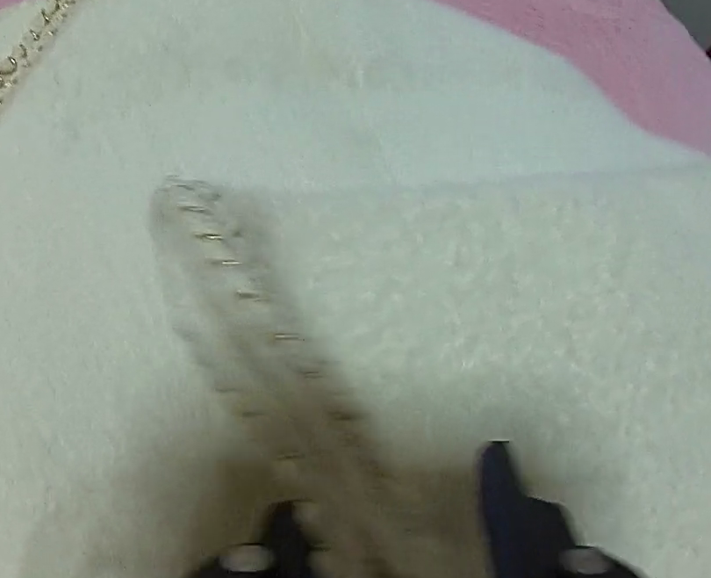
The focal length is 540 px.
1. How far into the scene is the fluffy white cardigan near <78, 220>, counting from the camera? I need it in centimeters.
12.9 centimetres
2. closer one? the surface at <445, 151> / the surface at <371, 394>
the surface at <371, 394>
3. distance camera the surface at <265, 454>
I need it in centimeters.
10.9 centimetres
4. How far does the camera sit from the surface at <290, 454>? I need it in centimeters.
10.9 centimetres
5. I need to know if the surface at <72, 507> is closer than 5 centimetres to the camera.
no
